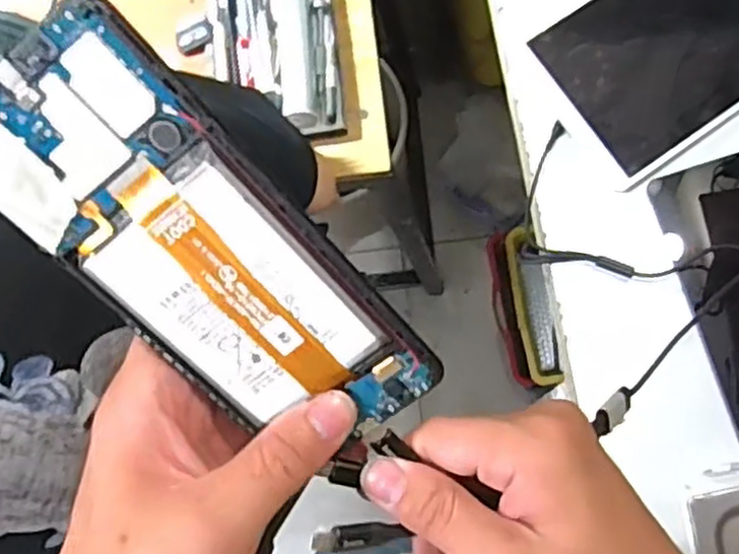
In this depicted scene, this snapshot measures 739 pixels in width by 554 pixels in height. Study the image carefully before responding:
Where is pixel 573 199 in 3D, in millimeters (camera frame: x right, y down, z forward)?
(187, -70, 635)

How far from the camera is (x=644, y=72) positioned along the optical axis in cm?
63.5

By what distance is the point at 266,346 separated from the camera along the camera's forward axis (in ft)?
0.873

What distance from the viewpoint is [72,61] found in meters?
0.240

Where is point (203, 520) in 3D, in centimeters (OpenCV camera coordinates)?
(-5.0, 7.9, 24.9)

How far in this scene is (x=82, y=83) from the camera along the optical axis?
24.2cm

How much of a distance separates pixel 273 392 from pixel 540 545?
0.109 metres

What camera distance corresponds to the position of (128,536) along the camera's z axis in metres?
0.257

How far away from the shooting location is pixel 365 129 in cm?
78.0

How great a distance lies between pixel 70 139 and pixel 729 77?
0.570 metres

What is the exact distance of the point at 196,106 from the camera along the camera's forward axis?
0.241 meters

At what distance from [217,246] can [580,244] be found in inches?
17.41

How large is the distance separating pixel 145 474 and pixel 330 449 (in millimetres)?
60

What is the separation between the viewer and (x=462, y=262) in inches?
54.09

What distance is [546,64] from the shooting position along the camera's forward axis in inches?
25.50

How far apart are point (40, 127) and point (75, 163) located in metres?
0.013

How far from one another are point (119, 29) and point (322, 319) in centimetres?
10.3

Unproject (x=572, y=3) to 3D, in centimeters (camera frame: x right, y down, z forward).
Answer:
(19.0, -25.0, 65.9)
